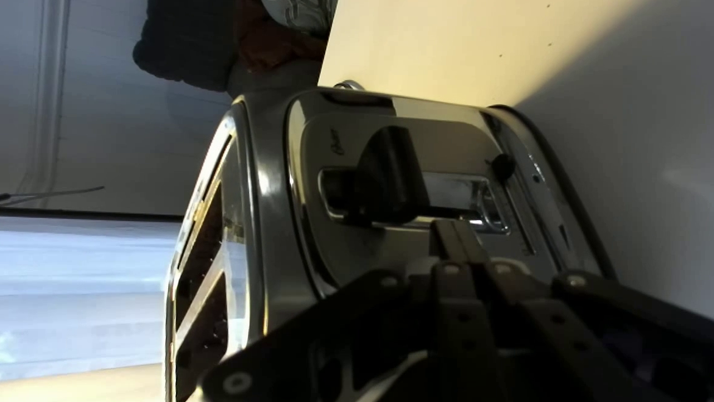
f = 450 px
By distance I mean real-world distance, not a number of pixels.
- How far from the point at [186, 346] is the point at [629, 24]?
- 0.329 metres
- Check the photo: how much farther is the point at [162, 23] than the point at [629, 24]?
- 1.284 metres
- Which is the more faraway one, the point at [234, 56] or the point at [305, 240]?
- The point at [234, 56]
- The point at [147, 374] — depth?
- 0.788 metres
